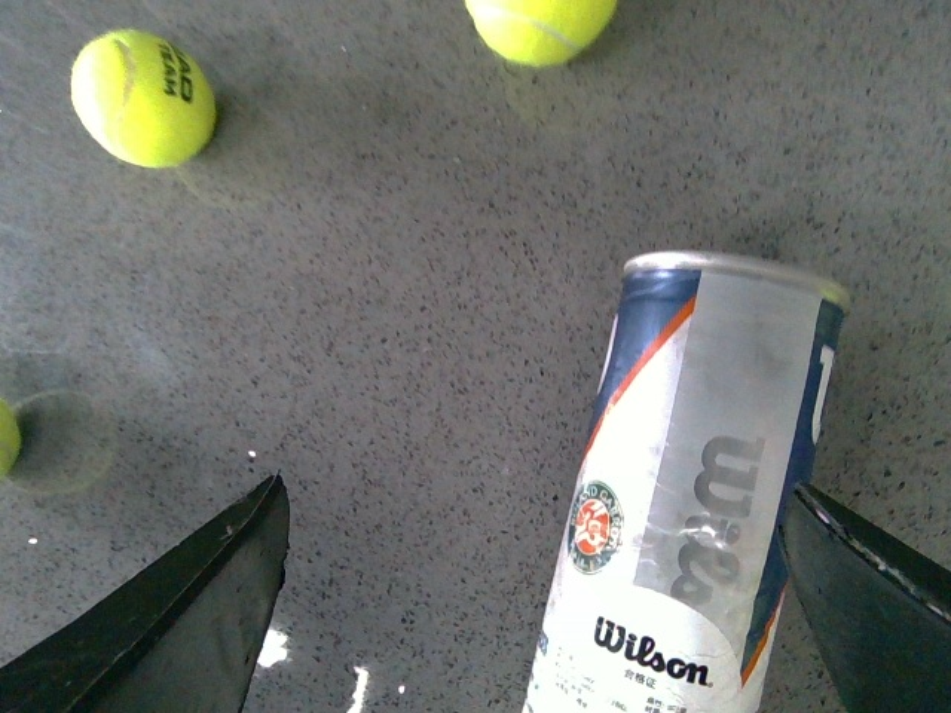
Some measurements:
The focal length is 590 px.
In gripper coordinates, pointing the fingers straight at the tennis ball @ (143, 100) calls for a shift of 175 millimeters to the left and 37 millimeters up.
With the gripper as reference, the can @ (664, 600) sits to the right.
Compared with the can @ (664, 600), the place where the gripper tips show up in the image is higher.
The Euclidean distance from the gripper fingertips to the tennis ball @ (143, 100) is 301 millimeters.
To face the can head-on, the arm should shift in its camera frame down.
